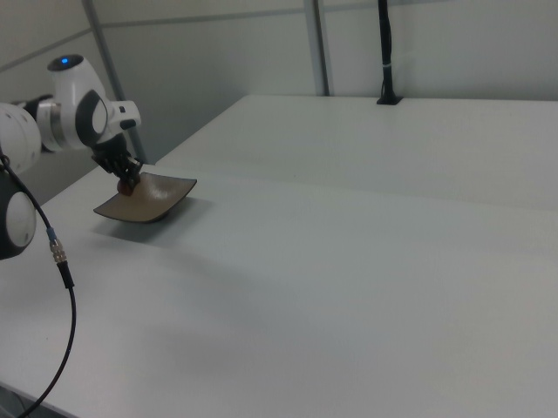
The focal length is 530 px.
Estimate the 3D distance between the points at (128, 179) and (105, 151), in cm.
12.3
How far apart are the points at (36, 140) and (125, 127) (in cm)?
35.6
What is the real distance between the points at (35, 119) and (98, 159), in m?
0.444
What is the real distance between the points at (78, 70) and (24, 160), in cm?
29.5
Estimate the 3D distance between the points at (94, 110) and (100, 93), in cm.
7.7
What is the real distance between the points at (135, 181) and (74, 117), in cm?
32.2
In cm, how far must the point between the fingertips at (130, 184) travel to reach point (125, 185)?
1.3
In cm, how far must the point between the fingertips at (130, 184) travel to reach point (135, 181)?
2.7
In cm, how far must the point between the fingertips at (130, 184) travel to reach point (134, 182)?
2.7
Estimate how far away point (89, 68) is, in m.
1.020
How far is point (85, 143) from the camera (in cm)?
99.3
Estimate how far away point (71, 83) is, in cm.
98.6
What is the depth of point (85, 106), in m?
0.982
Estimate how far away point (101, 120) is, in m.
1.019
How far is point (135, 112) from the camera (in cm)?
112.9
